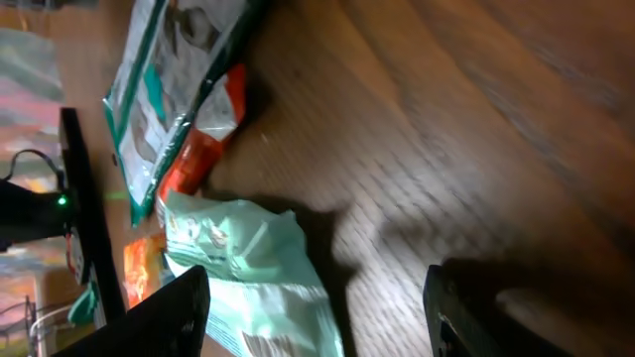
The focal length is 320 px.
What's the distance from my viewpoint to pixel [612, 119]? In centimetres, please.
6.7
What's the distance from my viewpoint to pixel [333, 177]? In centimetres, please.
12.5
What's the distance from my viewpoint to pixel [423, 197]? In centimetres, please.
9.9
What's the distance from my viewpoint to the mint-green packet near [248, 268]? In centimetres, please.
12.0
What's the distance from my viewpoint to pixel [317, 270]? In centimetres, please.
13.5
